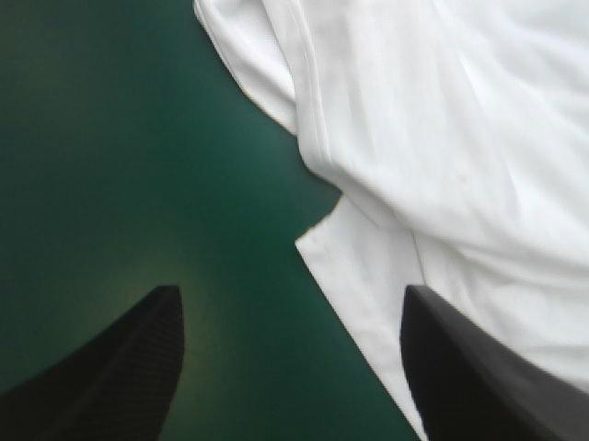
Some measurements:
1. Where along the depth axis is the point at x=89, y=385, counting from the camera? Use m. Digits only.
0.073
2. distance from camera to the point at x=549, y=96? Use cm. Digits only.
27.3
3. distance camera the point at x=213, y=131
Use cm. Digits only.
28.6
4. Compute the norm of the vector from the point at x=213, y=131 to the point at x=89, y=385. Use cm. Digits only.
22.6
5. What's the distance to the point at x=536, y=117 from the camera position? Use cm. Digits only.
27.4
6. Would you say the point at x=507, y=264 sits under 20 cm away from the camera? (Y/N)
N
